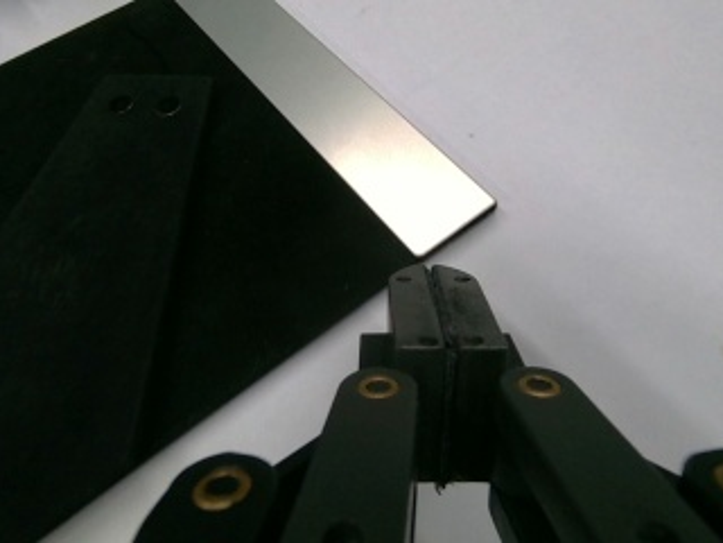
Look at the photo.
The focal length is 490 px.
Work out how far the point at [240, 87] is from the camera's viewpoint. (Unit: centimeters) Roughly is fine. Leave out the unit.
17
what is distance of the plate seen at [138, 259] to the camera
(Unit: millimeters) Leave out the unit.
141
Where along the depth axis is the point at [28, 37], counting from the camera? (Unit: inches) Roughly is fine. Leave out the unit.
8
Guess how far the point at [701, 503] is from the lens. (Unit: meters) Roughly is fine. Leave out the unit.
0.05
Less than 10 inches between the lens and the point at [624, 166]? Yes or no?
yes
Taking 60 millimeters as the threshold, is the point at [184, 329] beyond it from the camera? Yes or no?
yes
